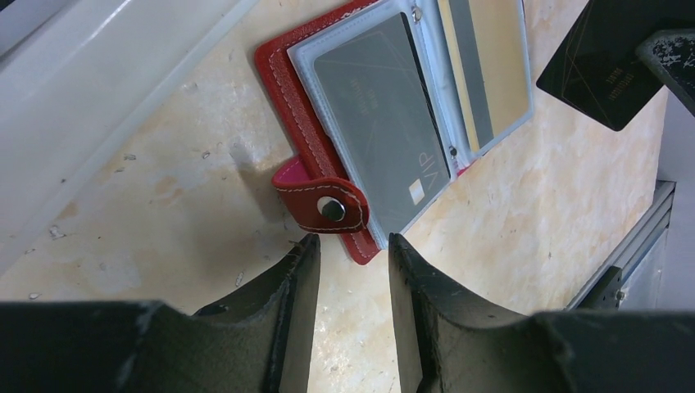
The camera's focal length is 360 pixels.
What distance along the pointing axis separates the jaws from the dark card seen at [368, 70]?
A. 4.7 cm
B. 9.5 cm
A

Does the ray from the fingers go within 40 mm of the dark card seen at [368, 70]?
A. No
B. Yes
A

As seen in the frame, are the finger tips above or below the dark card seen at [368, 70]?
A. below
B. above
A

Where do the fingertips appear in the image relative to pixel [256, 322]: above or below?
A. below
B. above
B

